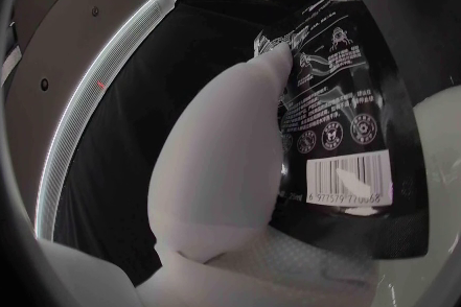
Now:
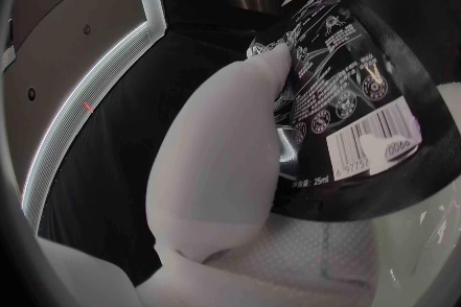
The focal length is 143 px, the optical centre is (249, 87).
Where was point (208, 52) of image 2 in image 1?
[220, 22]
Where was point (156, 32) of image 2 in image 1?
[166, 6]
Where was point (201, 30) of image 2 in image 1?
[212, 0]
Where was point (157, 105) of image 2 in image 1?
[169, 79]
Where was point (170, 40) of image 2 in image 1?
[181, 12]
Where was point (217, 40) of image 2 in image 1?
[229, 9]
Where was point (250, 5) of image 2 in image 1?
out of view
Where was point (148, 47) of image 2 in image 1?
[159, 21]
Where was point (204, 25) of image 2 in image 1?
out of view
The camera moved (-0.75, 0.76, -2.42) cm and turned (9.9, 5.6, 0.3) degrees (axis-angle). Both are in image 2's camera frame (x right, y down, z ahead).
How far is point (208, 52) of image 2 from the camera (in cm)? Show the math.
Same point in image 1: (220, 22)
Lens distortion: too large to triangulate
Depth ≈ 112.9 cm
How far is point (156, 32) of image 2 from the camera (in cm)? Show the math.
Same point in image 1: (166, 6)
Lens distortion: too large to triangulate
Depth ≈ 129.8 cm
